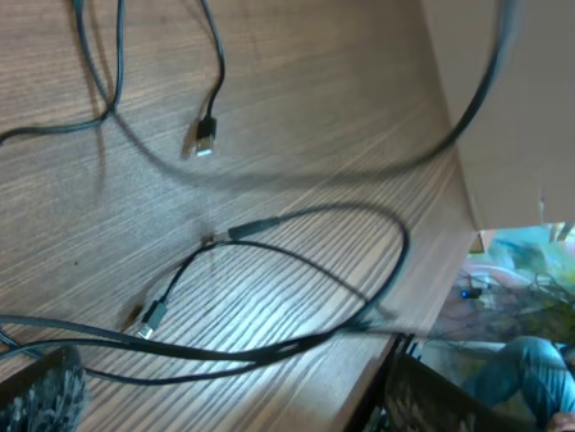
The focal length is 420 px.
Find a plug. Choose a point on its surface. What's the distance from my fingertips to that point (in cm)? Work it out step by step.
Where the fingertips would meet: at (237, 370), depth ≈ 9.5 cm
Plug: at (208, 124), depth ≈ 30.9 cm
Forward = object depth − fingertip depth = 30.9 − 9.5 = 21.4 cm
Right of the fingertips ≈ -2.4 cm
Down from the fingertips ≈ -10.6 cm
Straight-line distance = √(forward² + right² + down²) = √(21.4² + (-2.4)² + (-10.6)²) = 24.0 cm
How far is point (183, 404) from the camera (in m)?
0.276
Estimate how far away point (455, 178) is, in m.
0.720
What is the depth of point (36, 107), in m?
0.226
